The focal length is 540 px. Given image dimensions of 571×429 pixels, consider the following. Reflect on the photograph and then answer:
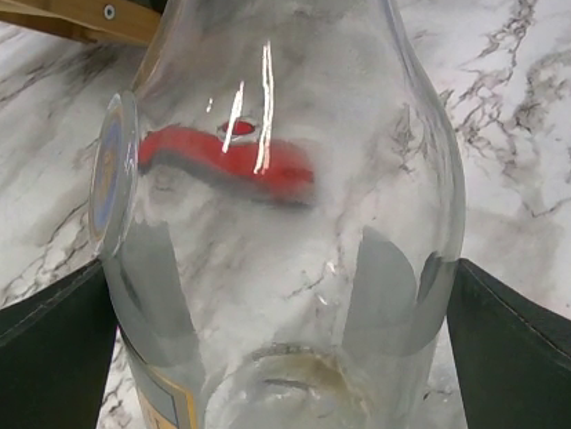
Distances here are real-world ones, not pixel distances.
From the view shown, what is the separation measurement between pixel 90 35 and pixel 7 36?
103 millimetres

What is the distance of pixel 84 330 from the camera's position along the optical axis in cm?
11.9

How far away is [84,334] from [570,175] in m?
0.27

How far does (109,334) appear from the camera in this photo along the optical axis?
134 millimetres

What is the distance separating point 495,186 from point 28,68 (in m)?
0.37

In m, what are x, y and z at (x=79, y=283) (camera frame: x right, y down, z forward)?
(-0.046, 0.015, 0.123)

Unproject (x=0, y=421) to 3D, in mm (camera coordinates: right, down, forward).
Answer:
(-45, 33, 87)

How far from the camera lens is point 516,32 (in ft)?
1.23

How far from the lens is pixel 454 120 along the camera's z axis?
0.33 m

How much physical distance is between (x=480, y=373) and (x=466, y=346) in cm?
1.0

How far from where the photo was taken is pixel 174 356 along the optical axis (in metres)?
0.11

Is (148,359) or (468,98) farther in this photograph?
(468,98)

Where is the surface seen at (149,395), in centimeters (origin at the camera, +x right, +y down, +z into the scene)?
(-3.1, 4.1, 12.6)

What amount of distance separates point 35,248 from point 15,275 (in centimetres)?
1.8

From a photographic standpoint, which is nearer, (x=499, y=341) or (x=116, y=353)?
(x=499, y=341)

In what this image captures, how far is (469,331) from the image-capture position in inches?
4.70

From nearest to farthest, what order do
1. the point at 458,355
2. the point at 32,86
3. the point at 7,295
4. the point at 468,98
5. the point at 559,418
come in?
the point at 559,418 → the point at 458,355 → the point at 7,295 → the point at 468,98 → the point at 32,86

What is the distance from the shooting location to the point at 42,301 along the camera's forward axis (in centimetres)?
11.2

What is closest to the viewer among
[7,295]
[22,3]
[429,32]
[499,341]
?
[499,341]

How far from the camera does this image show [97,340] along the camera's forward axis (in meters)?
0.13

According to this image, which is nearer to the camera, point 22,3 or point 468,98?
point 22,3

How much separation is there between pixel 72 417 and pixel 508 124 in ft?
0.95

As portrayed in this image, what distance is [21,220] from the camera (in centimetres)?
33.3
